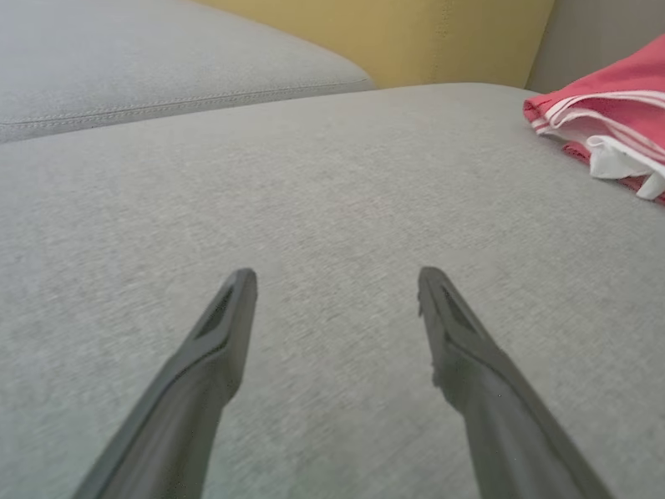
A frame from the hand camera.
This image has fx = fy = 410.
1. Compute the depth of the point at (382, 17) in camera coordinates. Measure in centimetres.
66.1
2. How far into the scene is the point at (505, 57), counting from the camera? Measure in centimetres.
69.1
3. Estimate the true distance between the point at (148, 169) and the point at (98, 273). Measure in centimetres.
8.8
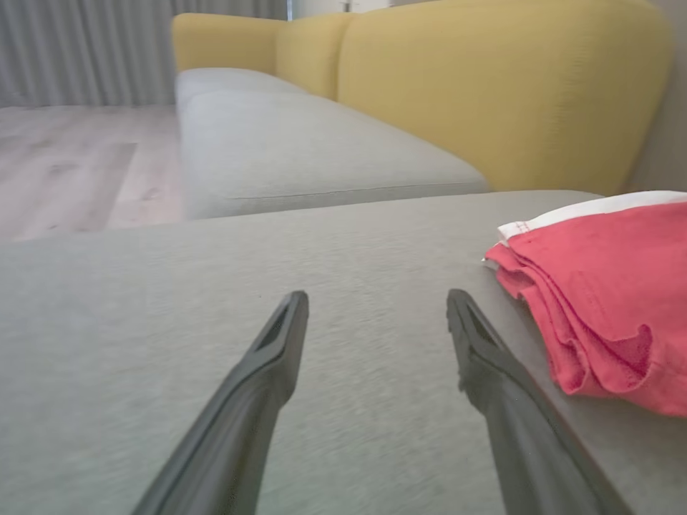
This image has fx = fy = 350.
4. Compute the depth of the garment at pixel (663, 300) in camera coordinates. Measure in centimetres.
15.7
5. How far into the scene is the point at (353, 310), counting from the camera? Measure in centimetres.
21.7
6. Estimate the true distance between the garment at pixel (663, 300) and the point at (335, 32). Measure in centimetres.
164.4
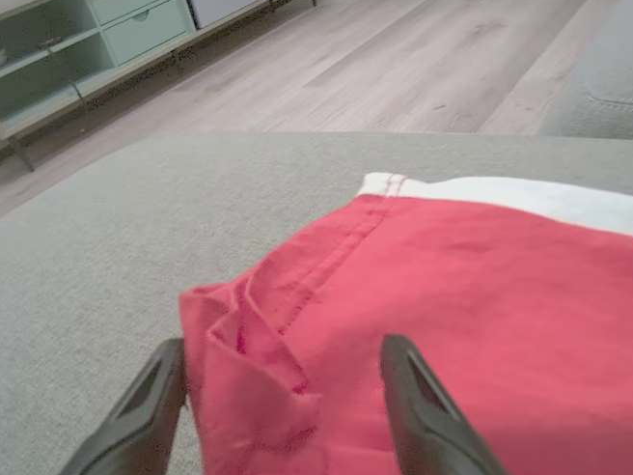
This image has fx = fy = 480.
7. Compute the depth of the garment at pixel (527, 342) in camera coordinates. Measure in centimetres.
12.4
8. How far into the scene is the point at (377, 239), counting from the camera? Measure in centimetres.
15.8
9. Estimate the true distance between the low cabinet at pixel (104, 35) and the garment at pixel (527, 342). Measure in centimetres.
214.0
